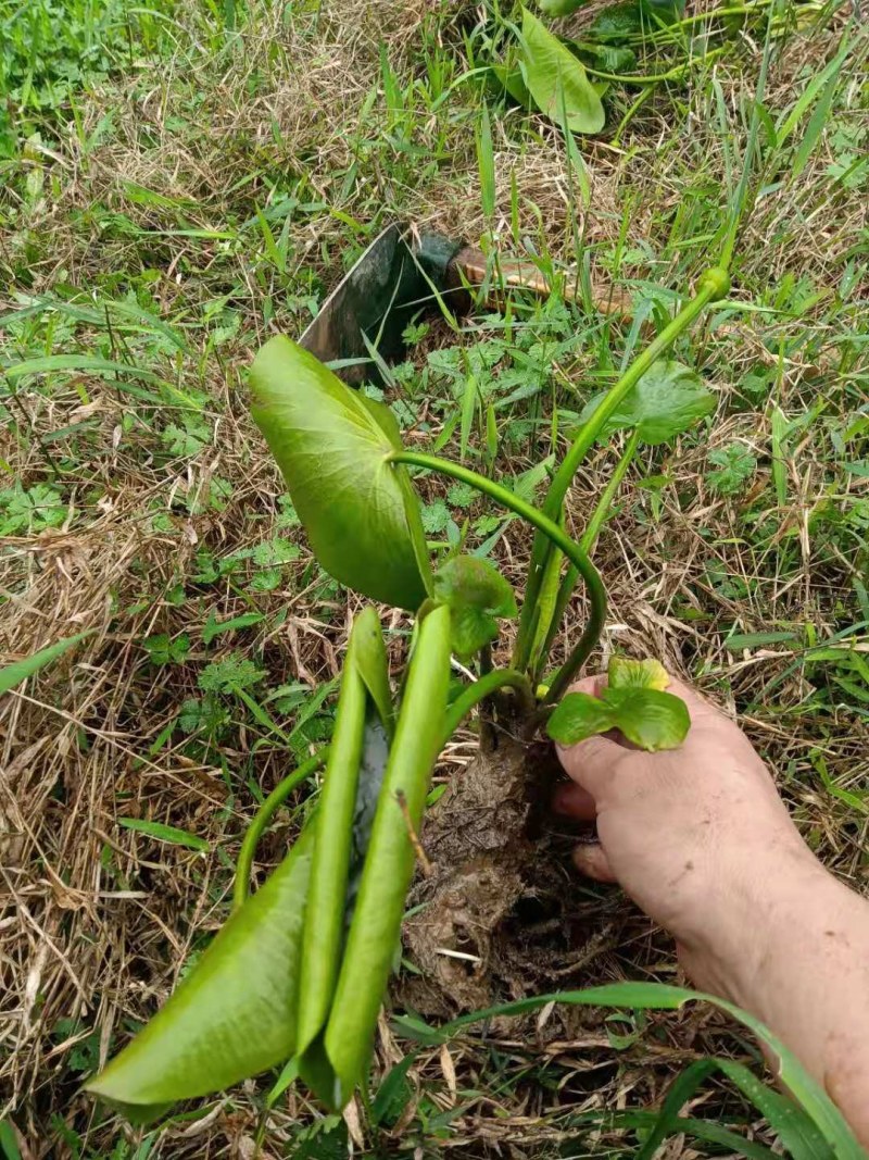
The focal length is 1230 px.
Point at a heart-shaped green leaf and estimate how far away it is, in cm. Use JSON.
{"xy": [223, 1006], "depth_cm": 47.2}
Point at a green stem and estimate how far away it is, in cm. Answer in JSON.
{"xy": [589, 437], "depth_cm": 61.2}
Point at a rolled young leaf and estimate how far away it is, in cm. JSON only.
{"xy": [387, 861], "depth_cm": 46.8}
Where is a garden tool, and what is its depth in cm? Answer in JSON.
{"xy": [412, 295], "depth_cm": 109.0}
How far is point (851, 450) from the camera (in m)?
0.902
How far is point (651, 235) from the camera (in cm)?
105.5
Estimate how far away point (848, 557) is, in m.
0.858
